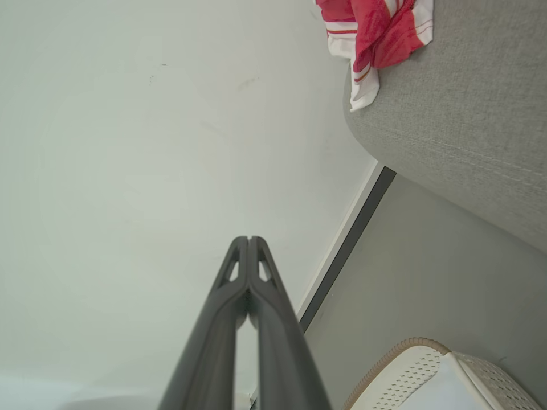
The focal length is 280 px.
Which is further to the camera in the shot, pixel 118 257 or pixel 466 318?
pixel 118 257

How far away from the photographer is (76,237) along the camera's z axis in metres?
0.641

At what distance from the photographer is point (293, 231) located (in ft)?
2.472

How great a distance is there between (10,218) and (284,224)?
0.667 meters

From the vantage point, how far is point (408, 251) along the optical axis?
652 mm

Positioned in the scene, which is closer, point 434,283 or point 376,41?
point 376,41

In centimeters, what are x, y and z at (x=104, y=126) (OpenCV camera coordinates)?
(-35.9, -16.8, 56.9)

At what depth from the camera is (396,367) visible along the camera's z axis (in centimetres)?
42.1

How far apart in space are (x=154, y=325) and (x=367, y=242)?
2.197 feet

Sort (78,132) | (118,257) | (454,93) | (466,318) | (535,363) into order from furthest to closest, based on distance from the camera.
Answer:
(118,257)
(78,132)
(466,318)
(535,363)
(454,93)

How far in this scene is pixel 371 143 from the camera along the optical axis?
0.360 metres

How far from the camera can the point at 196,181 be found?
65.2 centimetres

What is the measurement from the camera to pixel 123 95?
55.8 centimetres

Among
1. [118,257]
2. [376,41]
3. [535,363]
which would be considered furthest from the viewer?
[118,257]

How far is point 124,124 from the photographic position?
0.577m

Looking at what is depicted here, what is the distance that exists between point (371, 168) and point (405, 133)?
0.468 meters

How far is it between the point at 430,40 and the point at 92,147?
623mm

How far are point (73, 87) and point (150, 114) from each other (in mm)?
154

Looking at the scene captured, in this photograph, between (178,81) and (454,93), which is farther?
(178,81)

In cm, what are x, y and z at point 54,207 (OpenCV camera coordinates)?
(-51.6, 0.4, 60.6)

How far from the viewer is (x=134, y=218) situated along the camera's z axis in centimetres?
65.4

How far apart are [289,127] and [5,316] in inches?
36.47

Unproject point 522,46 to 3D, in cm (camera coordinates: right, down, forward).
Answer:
(14.5, -9.2, 17.0)
